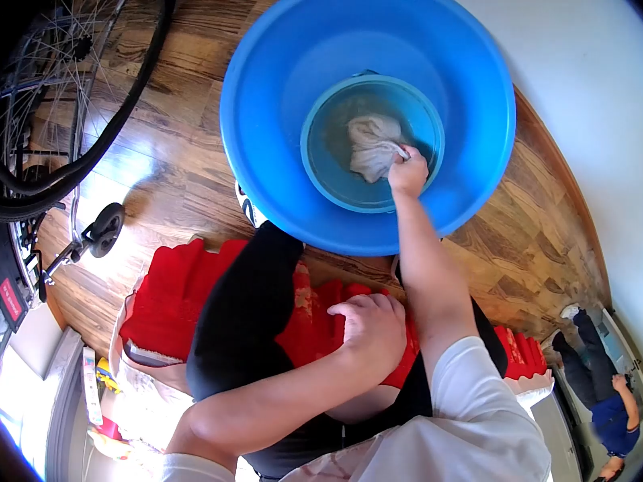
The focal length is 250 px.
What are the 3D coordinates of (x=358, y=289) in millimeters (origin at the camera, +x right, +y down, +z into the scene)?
(114, 151, 749)

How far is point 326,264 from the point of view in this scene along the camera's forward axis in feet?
2.52

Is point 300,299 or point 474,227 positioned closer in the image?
point 300,299

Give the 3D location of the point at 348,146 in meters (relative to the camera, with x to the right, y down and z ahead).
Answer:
(0.060, -0.217, 0.533)

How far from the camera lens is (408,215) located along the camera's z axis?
402 millimetres

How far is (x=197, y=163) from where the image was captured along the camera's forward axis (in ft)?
1.89

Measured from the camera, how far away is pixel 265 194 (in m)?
0.46

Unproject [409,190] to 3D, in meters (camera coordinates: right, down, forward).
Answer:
(0.157, -0.091, 0.415)

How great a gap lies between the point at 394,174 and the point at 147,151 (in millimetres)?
649

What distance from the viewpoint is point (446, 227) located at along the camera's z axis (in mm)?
508

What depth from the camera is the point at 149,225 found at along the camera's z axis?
67.6 cm

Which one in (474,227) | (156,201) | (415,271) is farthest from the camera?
(474,227)

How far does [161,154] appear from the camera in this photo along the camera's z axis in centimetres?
54.5

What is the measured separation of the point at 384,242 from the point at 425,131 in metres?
0.27

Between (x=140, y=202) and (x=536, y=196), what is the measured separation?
1.38m

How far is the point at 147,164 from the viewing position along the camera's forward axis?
0.56 m

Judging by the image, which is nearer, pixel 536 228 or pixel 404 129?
pixel 404 129

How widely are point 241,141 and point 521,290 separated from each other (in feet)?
4.46

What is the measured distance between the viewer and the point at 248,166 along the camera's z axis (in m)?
0.42

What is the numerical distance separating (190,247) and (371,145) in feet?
1.74

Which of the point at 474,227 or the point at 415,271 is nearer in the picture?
the point at 415,271

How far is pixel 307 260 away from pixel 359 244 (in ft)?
0.93

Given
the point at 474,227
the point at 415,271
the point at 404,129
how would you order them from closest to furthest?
the point at 415,271
the point at 404,129
the point at 474,227
